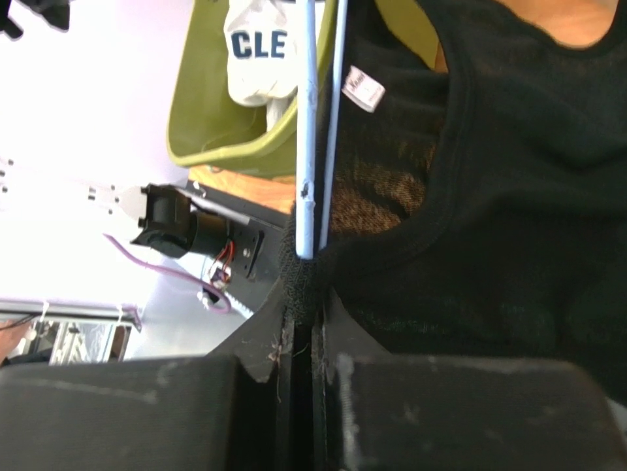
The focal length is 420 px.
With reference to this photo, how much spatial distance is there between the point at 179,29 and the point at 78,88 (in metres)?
0.229

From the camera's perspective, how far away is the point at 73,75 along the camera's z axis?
75.0cm

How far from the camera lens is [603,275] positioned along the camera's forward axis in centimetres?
26.5

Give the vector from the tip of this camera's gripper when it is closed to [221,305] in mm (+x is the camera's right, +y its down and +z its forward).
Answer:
(-138, 90, 490)

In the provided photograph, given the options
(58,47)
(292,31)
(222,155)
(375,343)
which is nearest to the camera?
(375,343)

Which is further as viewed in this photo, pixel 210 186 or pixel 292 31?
pixel 210 186

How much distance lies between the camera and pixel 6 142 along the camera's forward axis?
28.26 inches

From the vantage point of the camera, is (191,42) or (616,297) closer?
(616,297)

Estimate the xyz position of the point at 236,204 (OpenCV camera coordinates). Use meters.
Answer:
(-0.124, -0.050, 0.674)

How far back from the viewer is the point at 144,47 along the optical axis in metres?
0.803

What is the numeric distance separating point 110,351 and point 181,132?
69.4 centimetres

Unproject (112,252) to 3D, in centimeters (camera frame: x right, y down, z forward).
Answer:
(-41.2, 3.4, 85.3)

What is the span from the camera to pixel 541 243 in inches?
10.63

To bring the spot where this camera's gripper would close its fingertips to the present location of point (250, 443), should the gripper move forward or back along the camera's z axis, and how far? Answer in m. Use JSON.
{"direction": "back", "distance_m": 0.102}

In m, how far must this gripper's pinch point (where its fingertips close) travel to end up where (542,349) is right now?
0.186

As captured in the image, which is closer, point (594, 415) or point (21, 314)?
point (594, 415)

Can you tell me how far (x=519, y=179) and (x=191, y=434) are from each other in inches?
11.26

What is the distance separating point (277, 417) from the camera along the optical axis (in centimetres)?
5.0

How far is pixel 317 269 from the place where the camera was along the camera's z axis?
10.6 cm

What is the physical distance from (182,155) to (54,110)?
45.0 centimetres

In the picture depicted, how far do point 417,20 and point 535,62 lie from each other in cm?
10.4

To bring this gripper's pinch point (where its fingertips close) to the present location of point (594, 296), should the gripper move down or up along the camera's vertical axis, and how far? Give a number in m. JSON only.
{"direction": "down", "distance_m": 0.022}

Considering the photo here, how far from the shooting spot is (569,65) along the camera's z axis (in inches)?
12.27

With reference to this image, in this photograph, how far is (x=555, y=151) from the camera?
28.1cm

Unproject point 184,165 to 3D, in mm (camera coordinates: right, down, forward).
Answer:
(-131, -71, 424)

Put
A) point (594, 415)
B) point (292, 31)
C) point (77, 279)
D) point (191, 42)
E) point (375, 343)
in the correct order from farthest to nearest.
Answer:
point (77, 279)
point (191, 42)
point (292, 31)
point (375, 343)
point (594, 415)

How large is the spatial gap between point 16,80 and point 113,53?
6.62 inches
